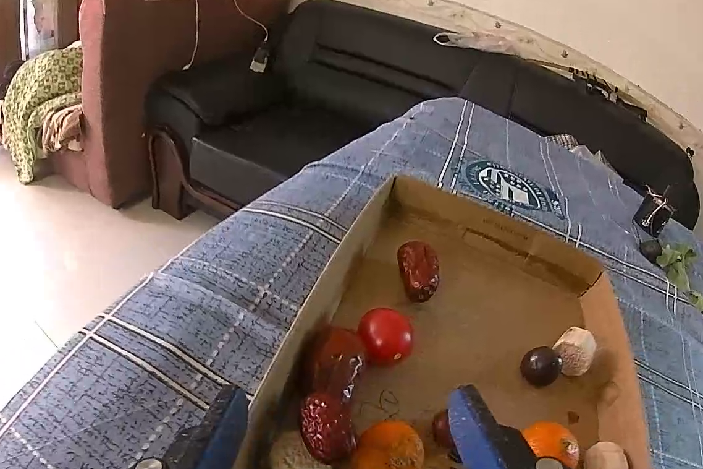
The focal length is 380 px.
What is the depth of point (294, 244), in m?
0.251
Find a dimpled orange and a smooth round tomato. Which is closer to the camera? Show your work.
Dimpled orange: pixel (388, 456), depth ≈ 14.2 cm
Smooth round tomato: pixel (385, 336), depth ≈ 18.8 cm
Depths: 14.2 < 18.8
Closer to the camera: dimpled orange
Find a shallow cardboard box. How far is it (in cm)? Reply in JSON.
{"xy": [620, 432], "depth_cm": 18.1}
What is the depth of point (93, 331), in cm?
17.5
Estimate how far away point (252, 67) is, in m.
1.296
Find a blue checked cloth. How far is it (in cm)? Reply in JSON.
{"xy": [154, 370], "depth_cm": 16.5}
